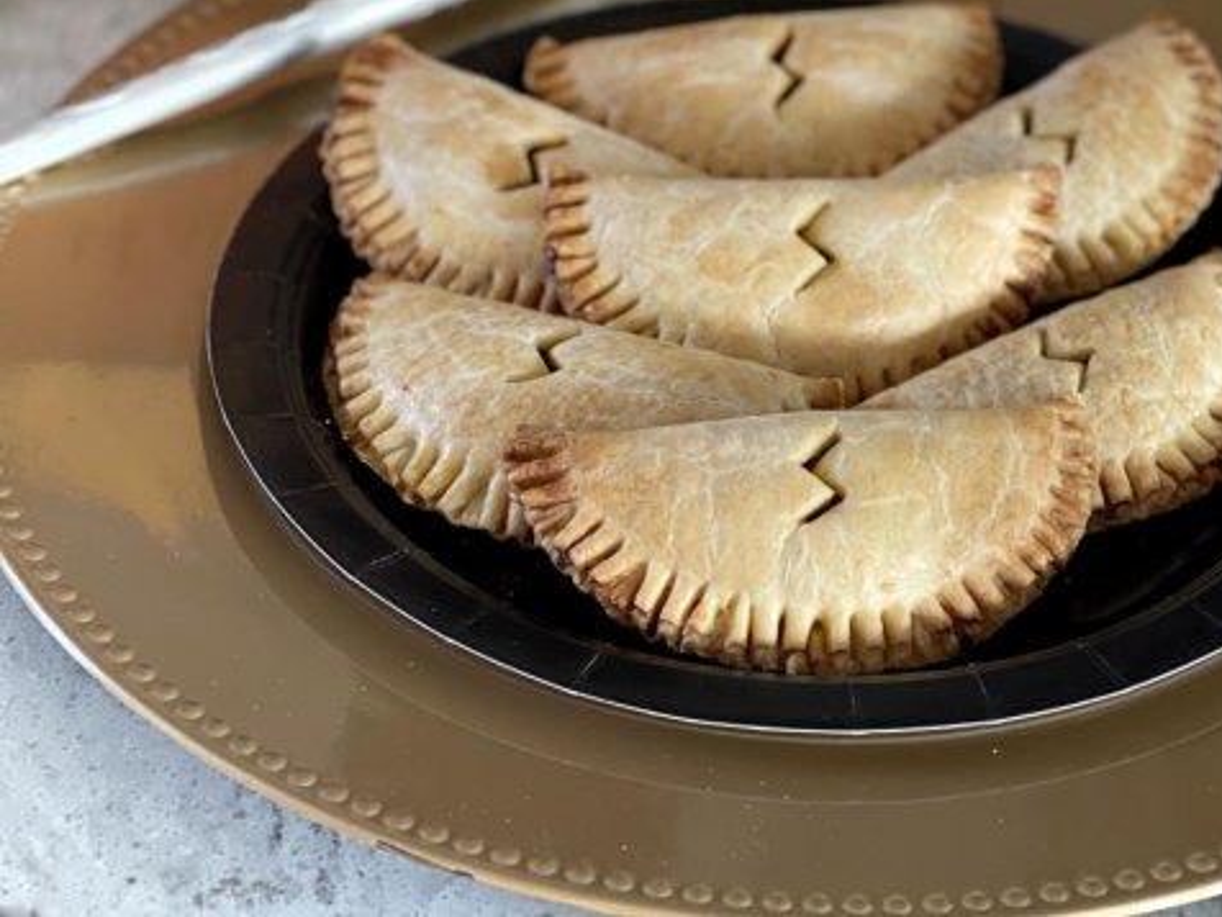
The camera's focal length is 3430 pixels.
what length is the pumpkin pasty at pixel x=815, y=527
11 centimeters
